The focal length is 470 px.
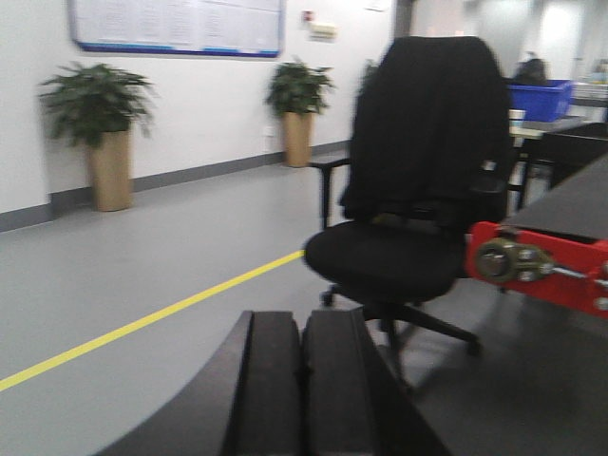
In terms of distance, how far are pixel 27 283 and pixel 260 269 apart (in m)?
1.093

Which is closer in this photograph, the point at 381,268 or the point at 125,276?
the point at 381,268

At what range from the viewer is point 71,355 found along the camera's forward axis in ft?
5.456

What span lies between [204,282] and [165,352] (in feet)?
1.805

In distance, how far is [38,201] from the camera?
9.839ft

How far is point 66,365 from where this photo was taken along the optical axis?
5.268 ft

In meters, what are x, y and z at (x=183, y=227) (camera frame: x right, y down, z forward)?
(-0.690, 0.116, 2.892)

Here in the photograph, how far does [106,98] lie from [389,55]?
6.719 feet

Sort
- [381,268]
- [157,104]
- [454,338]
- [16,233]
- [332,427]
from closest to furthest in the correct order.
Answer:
[332,427] → [381,268] → [454,338] → [16,233] → [157,104]

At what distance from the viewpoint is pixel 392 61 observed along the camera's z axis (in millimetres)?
1598

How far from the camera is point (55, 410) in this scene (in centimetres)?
140.1

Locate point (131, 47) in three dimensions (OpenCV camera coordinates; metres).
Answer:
(-1.169, -1.162, 3.337)

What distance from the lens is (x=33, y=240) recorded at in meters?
2.687

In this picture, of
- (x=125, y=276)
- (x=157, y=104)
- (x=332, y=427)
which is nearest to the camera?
(x=332, y=427)

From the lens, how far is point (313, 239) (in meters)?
1.582

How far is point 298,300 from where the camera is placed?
2.051 metres

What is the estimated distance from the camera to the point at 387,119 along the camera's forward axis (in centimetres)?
159.2

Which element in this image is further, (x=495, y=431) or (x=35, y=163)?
(x=35, y=163)

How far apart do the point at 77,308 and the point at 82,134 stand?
1444 mm

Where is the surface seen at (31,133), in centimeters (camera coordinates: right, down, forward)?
(-159.7, -46.0, 282.9)

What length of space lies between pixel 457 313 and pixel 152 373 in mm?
1250

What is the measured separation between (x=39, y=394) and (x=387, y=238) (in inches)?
47.77

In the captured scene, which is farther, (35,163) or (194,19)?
(194,19)
